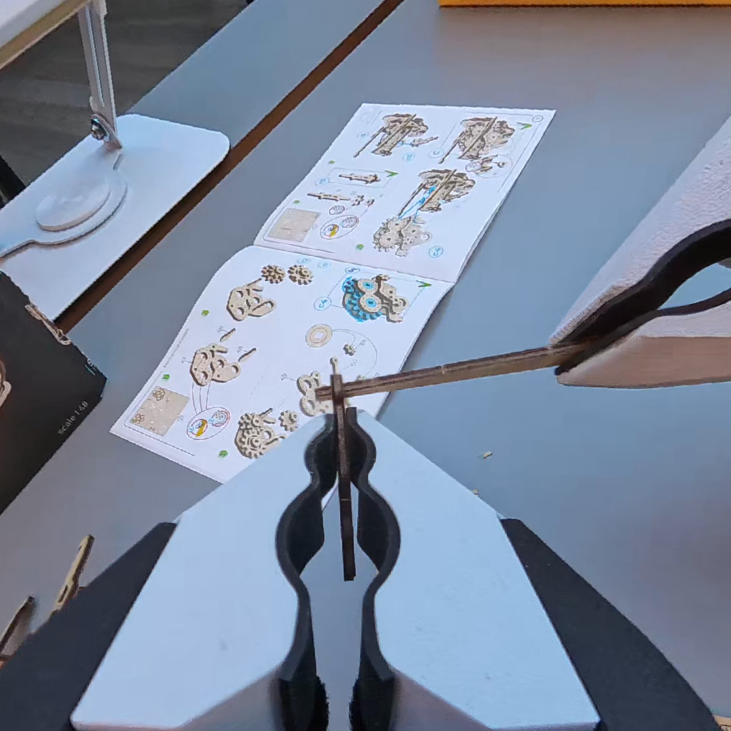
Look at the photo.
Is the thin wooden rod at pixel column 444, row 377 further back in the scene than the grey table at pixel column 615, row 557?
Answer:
No.
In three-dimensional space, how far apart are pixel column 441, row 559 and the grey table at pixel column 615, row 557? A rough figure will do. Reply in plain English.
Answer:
Taking depth into account, pixel column 441, row 559 and the grey table at pixel column 615, row 557 are 150 millimetres apart.
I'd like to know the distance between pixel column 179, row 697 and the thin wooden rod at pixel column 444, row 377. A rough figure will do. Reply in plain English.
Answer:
The 3D distance between pixel column 179, row 697 and the thin wooden rod at pixel column 444, row 377 comes to 99 millimetres.
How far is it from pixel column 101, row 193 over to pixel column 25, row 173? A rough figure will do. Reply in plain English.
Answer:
The direct distance between pixel column 101, row 193 and pixel column 25, row 173 works out to 2348 millimetres.
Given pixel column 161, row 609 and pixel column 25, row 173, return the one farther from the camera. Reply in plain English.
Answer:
Of pixel column 161, row 609 and pixel column 25, row 173, the camera is farther from pixel column 25, row 173.
